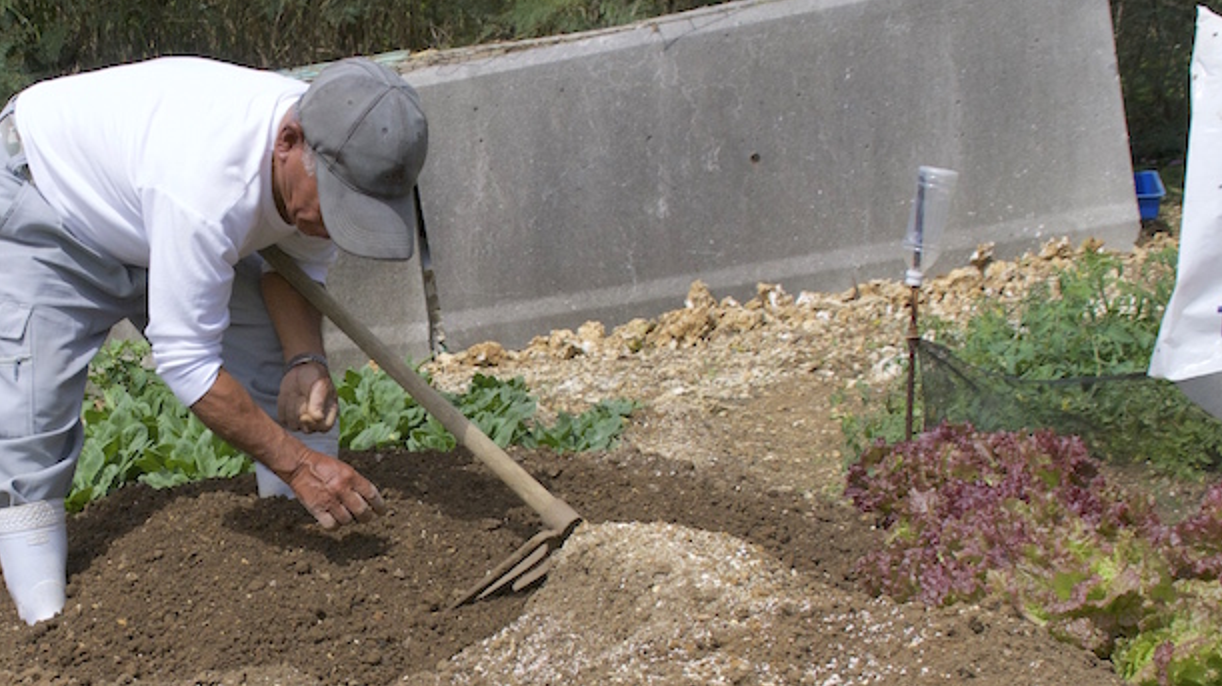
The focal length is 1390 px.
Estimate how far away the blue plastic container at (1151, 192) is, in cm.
604.7
